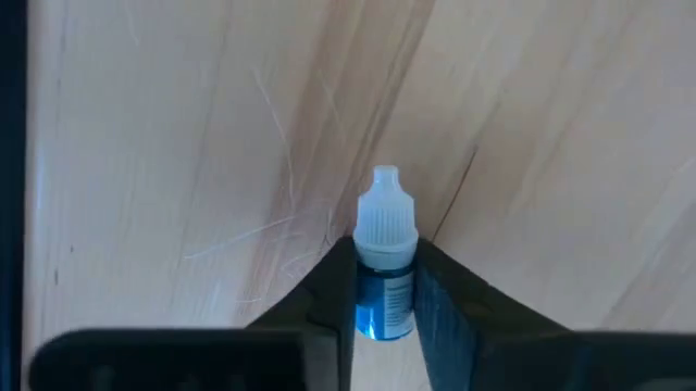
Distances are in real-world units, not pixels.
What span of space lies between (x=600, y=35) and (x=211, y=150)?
10.4 centimetres

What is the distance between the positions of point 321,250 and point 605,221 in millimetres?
85

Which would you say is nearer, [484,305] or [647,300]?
[484,305]

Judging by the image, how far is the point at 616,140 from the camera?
0.095 meters

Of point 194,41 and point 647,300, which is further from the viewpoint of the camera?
point 647,300

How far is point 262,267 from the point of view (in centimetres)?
11.3

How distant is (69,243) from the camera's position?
4.39 inches

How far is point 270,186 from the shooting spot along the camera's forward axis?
102mm

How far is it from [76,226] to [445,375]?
115 mm

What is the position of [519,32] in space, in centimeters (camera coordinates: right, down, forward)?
(4.2, -4.0, 8.5)

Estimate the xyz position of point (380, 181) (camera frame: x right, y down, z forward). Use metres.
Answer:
(0.008, -0.003, 0.090)

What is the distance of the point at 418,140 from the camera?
0.315 ft

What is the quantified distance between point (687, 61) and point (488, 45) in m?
0.050

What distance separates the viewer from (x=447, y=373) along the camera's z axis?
72 mm

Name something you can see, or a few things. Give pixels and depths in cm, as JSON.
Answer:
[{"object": "small blue white-capped dropper bottle", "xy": [385, 261], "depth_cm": 8.8}]

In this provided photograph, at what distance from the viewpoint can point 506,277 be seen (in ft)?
0.367

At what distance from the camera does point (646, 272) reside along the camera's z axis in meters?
0.110

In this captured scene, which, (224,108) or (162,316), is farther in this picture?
(162,316)
